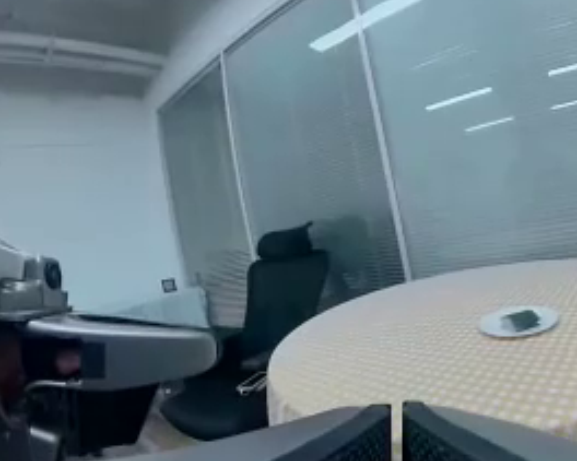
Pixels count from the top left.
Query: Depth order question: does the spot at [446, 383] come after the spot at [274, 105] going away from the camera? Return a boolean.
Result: False
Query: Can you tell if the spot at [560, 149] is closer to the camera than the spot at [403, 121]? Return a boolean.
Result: True
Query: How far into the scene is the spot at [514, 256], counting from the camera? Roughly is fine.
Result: In this image, the depth of the spot at [514, 256] is roughly 108 centimetres.
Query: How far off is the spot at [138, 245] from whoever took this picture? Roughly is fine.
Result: The spot at [138, 245] lies at roughly 285 centimetres from the camera.
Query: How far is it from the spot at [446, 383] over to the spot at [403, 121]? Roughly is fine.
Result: Straight-line distance, the spot at [446, 383] to the spot at [403, 121]: 124 centimetres.
